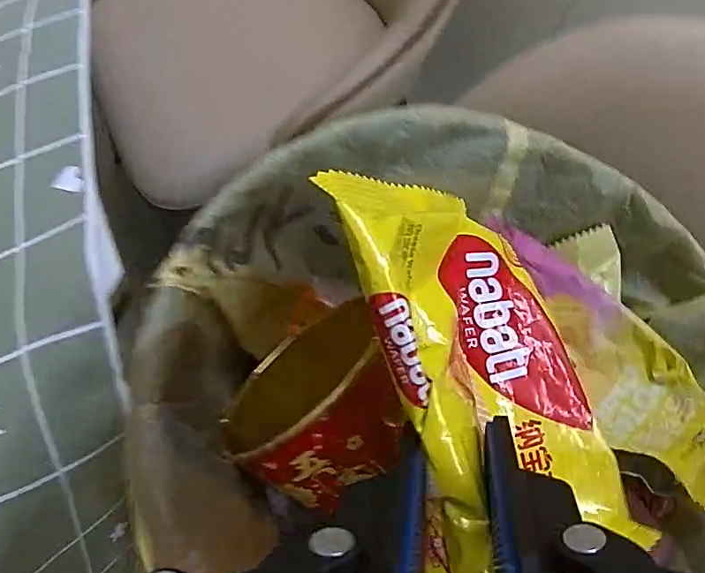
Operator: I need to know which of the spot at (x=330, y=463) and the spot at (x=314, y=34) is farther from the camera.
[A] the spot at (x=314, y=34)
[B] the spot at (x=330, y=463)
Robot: A
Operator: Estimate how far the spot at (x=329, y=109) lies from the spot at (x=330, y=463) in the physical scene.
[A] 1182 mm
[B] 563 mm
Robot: B
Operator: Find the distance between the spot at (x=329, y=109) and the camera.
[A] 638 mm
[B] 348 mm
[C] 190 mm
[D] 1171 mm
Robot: A
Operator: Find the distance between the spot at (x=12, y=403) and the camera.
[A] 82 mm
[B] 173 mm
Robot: B
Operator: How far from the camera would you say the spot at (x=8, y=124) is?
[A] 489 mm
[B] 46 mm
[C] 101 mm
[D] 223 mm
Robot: D
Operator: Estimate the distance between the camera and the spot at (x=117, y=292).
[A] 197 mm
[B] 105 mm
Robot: A
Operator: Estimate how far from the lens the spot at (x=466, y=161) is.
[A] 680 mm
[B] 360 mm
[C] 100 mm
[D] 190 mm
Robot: D
